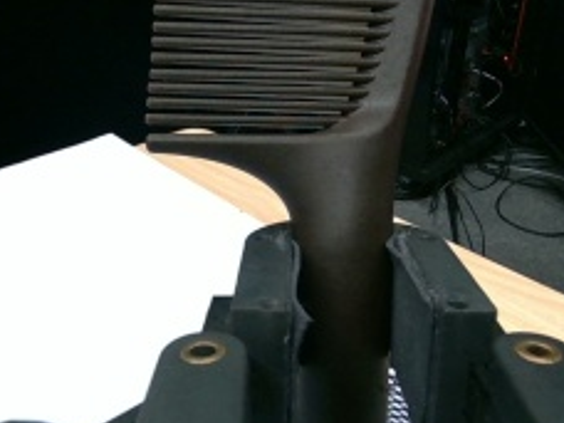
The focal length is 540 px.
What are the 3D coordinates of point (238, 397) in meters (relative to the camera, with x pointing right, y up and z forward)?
(-0.005, -0.021, 0.060)

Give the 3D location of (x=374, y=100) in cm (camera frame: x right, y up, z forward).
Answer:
(1.4, 1.7, 8.4)

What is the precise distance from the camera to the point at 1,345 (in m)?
0.289

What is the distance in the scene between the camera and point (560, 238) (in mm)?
1411

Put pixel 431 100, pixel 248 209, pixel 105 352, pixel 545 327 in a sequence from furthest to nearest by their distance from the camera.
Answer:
pixel 431 100 > pixel 248 209 > pixel 545 327 > pixel 105 352

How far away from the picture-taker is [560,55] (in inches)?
62.20

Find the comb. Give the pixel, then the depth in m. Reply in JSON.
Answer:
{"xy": [342, 189], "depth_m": 0.085}

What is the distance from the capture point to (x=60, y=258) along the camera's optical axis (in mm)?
356

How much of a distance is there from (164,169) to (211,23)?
1.266 ft

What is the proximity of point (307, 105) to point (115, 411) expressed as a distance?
0.214 m

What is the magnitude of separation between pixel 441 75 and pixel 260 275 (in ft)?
5.334

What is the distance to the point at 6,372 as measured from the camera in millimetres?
273

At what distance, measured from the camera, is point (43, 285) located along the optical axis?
1.088ft

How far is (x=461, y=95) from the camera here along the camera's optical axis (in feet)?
5.445

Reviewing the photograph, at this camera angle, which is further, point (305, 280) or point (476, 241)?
point (476, 241)

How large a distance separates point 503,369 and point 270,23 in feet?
0.197

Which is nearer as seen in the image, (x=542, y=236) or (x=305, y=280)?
(x=305, y=280)

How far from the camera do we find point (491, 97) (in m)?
1.769
